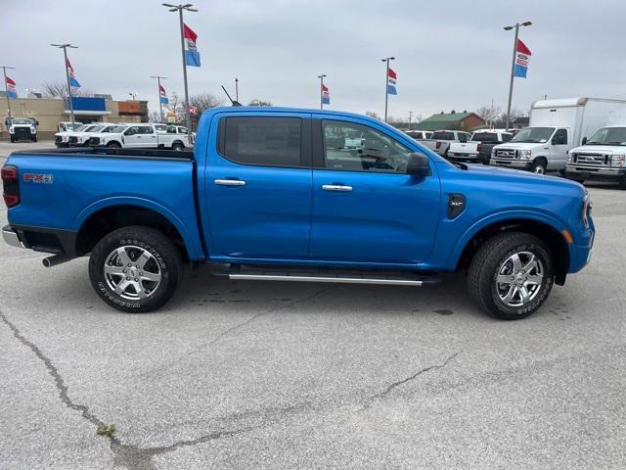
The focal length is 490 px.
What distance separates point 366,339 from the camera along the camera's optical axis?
400 centimetres

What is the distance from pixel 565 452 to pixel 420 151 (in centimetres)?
258

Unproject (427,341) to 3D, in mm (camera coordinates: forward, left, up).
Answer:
(3984, -943, -871)

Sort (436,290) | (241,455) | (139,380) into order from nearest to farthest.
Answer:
(241,455) < (139,380) < (436,290)

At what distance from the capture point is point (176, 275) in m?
4.38

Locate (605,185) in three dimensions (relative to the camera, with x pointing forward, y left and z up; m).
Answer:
(17.36, -10.48, 1.77)

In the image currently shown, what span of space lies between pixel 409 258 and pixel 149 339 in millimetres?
2323

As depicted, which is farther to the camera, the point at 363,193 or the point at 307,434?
the point at 363,193

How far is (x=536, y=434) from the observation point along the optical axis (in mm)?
2777

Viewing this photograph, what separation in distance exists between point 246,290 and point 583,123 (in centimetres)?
1765

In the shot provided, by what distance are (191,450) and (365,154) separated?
2763 millimetres

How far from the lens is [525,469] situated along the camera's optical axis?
2.49 meters

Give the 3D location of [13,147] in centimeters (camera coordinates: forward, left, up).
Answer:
(3591, 2218, 648)

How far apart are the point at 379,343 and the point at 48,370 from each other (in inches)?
96.2

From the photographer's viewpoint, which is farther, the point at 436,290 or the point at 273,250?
the point at 436,290

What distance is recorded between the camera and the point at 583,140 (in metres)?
16.8

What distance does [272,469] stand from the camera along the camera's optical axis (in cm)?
246

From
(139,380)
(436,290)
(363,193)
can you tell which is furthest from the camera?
(436,290)

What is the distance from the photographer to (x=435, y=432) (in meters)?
2.78

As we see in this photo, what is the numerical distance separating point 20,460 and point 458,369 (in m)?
2.76

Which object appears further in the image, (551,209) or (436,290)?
(436,290)

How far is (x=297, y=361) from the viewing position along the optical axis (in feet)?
11.8

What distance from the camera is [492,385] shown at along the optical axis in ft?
10.9
